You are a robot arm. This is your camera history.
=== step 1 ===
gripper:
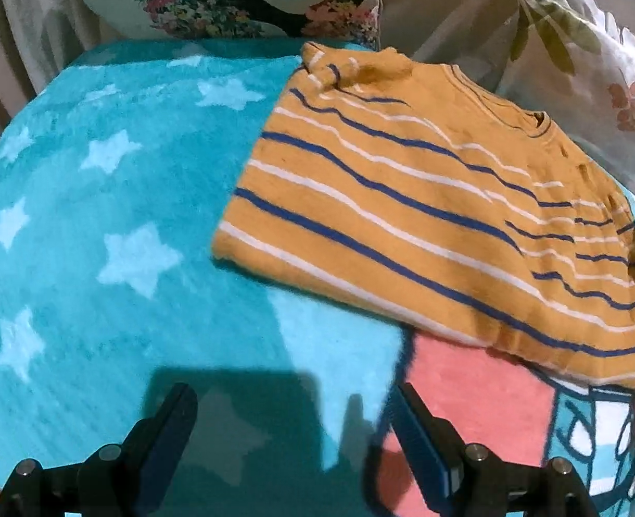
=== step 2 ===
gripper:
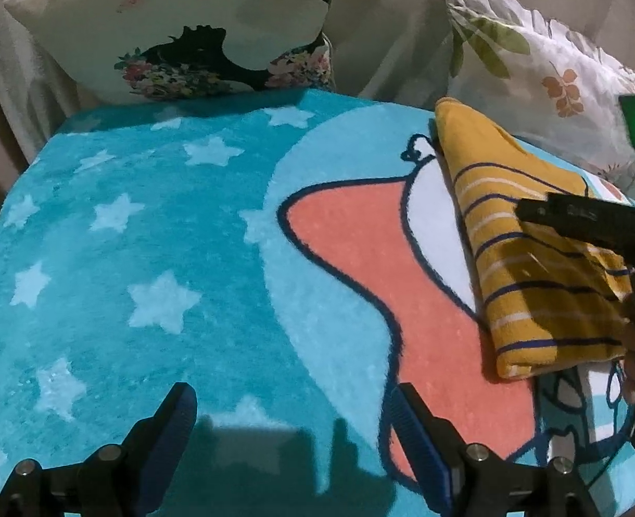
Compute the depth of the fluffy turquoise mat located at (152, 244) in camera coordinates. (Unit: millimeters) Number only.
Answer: 240
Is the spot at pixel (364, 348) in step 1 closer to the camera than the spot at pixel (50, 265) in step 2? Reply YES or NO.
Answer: YES.
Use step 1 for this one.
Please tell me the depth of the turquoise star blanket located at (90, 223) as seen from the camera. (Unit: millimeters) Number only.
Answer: 182
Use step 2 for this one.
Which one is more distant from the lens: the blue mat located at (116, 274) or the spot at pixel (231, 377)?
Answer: blue mat located at (116, 274)
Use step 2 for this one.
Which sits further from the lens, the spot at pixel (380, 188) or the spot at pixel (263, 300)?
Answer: spot at pixel (380, 188)
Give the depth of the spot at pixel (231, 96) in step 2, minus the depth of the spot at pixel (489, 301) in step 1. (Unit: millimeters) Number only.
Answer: 202
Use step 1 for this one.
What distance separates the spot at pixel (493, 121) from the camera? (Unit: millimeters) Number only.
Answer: 267
